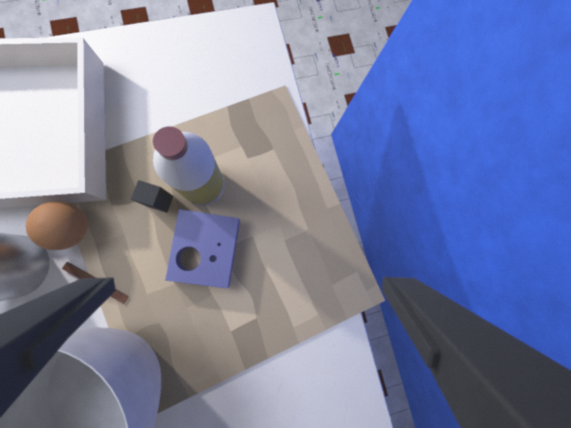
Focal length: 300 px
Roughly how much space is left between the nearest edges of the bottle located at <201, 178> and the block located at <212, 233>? 0.014 metres.
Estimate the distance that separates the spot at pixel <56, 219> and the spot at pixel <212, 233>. 0.194 metres.
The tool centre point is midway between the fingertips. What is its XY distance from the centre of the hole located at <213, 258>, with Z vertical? 0.061 metres.
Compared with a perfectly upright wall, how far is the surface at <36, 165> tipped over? 90 deg.
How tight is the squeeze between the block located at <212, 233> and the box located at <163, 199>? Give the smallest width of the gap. 0.022 metres.
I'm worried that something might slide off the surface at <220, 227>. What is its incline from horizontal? 0 deg.
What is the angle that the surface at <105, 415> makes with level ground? 0 deg.
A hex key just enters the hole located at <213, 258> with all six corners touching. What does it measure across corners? 0.010 metres.
